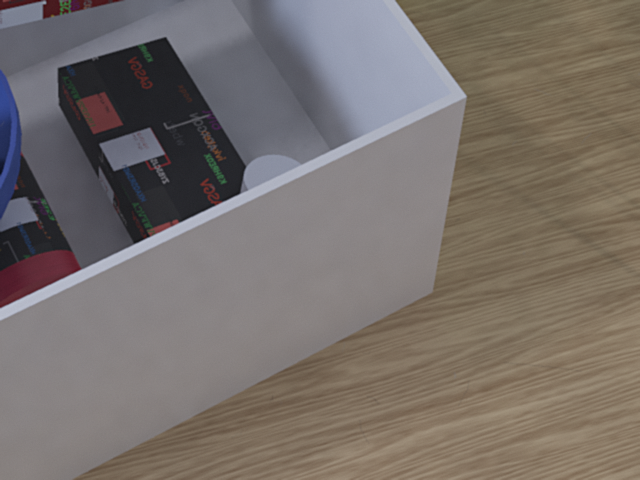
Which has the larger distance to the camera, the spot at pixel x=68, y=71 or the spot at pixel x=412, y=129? The spot at pixel x=68, y=71 sits farther back.
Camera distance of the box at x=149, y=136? Close to 755mm.
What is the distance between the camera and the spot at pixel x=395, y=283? Estimated at 710mm.
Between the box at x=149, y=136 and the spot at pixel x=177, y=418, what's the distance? Estimated: 184mm.
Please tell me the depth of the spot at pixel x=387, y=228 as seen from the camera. 638mm from the camera.
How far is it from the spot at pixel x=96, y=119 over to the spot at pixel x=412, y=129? ~274mm
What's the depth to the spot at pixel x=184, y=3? That's 865mm.
